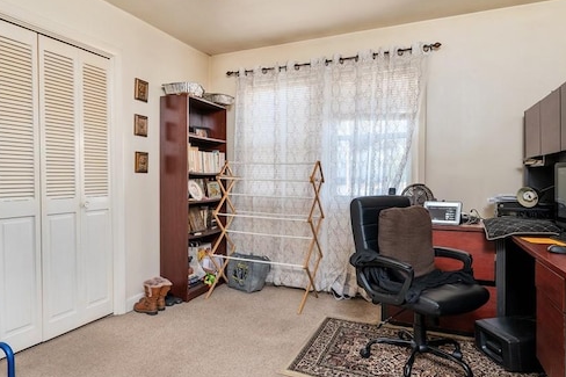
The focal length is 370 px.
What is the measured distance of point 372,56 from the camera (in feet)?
11.4

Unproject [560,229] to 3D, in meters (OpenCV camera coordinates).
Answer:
(1.79, 0.26, 2.56)

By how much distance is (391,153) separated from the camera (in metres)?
3.42

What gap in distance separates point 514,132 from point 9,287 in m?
3.90

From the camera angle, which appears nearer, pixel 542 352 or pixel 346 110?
pixel 542 352

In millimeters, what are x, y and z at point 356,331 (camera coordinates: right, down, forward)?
(535, 1052, 2794)

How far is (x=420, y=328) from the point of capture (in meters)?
2.31

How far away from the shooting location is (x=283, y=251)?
3888 mm

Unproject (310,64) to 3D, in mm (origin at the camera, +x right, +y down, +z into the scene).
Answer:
(261, -1236, 3689)

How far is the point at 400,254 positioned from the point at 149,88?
2.53 meters

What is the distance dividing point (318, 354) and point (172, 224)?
5.74 ft

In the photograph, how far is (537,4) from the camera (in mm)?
3082

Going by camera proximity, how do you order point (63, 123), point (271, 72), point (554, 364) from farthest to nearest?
1. point (271, 72)
2. point (63, 123)
3. point (554, 364)

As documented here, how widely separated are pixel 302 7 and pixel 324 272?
2.40m

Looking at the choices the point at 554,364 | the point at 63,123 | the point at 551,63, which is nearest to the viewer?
the point at 554,364

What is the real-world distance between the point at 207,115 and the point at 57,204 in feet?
6.38

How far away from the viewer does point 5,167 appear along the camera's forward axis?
2171mm

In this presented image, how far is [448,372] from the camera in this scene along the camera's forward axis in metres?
2.23

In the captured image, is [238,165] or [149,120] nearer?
[149,120]

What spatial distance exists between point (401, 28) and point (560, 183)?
1.84 meters

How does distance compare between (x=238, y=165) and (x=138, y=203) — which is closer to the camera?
(x=138, y=203)

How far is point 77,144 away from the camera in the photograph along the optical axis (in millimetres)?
2643

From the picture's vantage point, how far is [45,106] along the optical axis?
7.92 ft
